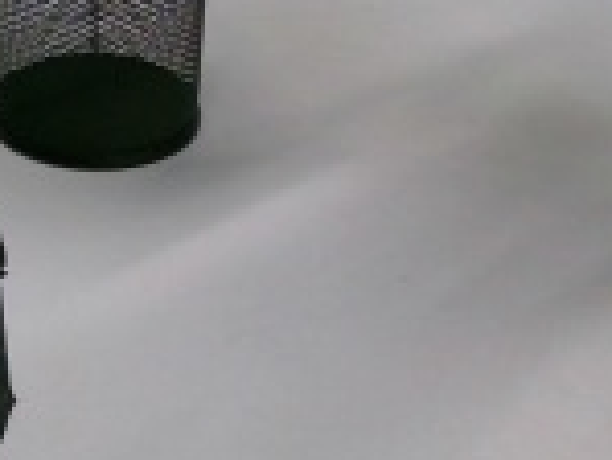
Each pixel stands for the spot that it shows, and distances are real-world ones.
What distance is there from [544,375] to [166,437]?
11.8 centimetres

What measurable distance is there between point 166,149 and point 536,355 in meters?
0.16

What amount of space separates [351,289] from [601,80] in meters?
0.23

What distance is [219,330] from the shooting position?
0.887 feet

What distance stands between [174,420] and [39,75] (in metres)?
0.14

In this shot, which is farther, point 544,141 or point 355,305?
point 544,141

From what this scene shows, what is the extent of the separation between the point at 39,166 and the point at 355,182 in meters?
0.12

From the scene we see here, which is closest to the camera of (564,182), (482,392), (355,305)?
(482,392)

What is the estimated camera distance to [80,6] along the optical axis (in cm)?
29.2

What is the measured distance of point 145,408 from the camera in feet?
0.79

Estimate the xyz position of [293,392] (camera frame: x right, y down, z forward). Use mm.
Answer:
(-4, 47, 255)

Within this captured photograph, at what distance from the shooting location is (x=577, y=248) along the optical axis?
0.33 metres

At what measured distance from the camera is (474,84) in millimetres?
429

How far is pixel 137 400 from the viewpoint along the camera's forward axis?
24.4 cm

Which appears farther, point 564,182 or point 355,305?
point 564,182

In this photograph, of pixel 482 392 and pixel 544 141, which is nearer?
pixel 482 392

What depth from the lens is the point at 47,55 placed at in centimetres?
30.3

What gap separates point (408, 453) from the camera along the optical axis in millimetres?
242

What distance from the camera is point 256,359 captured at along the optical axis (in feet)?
0.86

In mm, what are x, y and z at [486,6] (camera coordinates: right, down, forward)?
(102, -126, 510)

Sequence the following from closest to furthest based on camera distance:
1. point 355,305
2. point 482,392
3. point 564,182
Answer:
point 482,392, point 355,305, point 564,182

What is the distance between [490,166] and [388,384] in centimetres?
14.0

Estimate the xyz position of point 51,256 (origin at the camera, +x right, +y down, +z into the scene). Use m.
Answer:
(-0.083, 0.009, 0.288)
